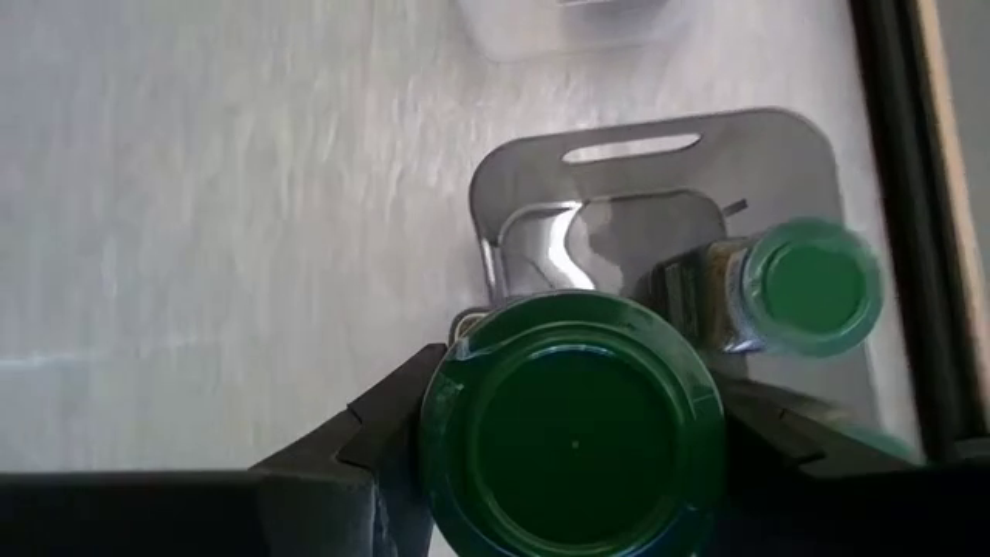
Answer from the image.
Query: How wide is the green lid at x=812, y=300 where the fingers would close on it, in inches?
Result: It measures about 1.6 in.
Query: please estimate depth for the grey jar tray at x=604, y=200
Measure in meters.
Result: Estimated at 0.270 m.
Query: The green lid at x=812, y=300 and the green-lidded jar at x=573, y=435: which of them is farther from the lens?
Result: The green lid, it's more distant.
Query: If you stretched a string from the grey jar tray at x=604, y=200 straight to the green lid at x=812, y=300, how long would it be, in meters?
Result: Estimated: 0.131 m.
